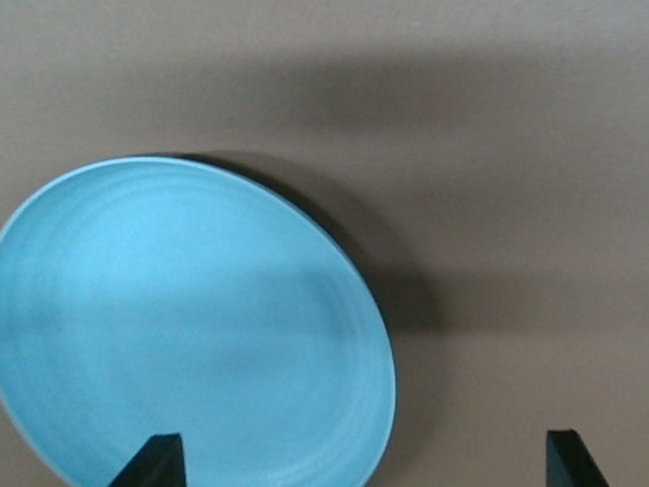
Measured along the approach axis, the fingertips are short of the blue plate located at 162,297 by 139 mm.
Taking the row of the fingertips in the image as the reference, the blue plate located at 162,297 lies above it.
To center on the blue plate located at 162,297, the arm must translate left.
